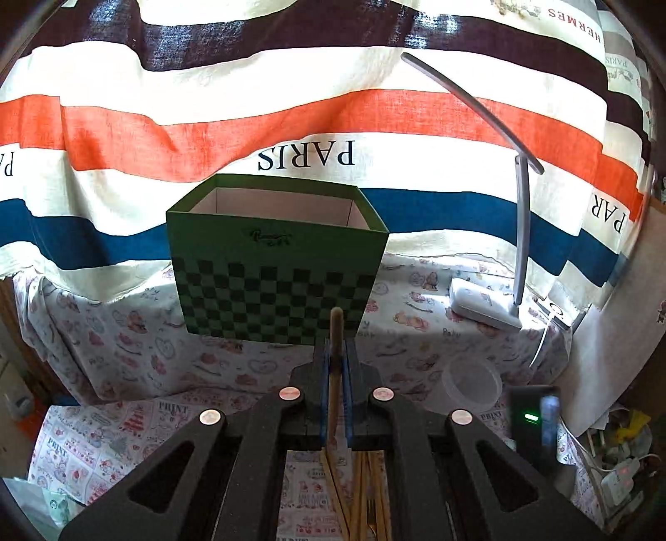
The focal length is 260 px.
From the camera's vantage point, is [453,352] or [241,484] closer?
[241,484]

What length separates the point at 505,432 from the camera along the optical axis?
0.310m

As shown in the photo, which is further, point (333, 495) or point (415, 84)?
point (415, 84)

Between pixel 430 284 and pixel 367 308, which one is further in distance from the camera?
pixel 430 284

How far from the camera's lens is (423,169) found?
0.989 ft

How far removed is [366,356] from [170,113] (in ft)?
1.144

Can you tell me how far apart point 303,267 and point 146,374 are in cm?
31.7

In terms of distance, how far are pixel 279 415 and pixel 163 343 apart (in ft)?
0.914

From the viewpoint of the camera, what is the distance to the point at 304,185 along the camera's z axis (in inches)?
11.38

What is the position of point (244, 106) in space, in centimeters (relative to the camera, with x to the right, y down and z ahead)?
(-7.7, -15.3, 18.1)

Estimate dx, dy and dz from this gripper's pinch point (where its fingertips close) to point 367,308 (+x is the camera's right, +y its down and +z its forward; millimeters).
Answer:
(46, 4, 188)

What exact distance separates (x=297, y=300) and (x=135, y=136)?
0.722ft

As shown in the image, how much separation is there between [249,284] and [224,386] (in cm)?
20.8

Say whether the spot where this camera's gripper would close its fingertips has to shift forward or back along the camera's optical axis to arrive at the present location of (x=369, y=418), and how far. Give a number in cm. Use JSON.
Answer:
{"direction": "back", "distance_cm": 5.7}

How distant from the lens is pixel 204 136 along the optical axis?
0.194 m

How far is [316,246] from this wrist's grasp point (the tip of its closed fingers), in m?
0.083

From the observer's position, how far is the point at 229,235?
0.176 metres

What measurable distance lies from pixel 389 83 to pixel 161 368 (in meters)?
0.482

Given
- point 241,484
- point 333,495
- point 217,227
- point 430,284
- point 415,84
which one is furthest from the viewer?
point 430,284

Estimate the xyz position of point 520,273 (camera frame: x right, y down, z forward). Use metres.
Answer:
(0.275, -0.006, 0.298)

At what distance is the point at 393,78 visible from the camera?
0.247 metres

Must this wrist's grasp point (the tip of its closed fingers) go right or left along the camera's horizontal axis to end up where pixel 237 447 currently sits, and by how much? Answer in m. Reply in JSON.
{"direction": "left", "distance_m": 0.029}

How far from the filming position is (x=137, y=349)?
273mm

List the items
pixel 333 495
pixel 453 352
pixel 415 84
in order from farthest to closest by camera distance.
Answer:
pixel 453 352 → pixel 415 84 → pixel 333 495

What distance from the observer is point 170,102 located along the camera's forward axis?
0.533ft

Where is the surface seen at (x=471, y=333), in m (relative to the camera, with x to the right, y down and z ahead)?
(0.196, 0.078, 0.314)

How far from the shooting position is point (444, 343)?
1.027 feet
